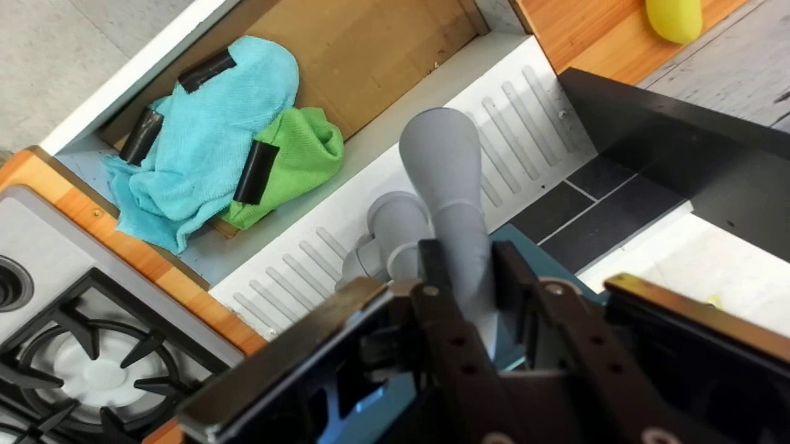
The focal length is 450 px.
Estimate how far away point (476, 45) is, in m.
0.407
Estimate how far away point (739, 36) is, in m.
0.322
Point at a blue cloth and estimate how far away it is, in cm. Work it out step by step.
Location: (171, 192)
Opposite edges: (124, 232), (282, 47)
Size in the image = sqrt((282 - 124)**2 + (232 - 47)**2) = 243 px
Real size ~ 19.3 cm
Distance = focal length * real size / size in the image = 450 * 19.3 / 243 = 35.7 cm
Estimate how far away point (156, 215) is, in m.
0.367
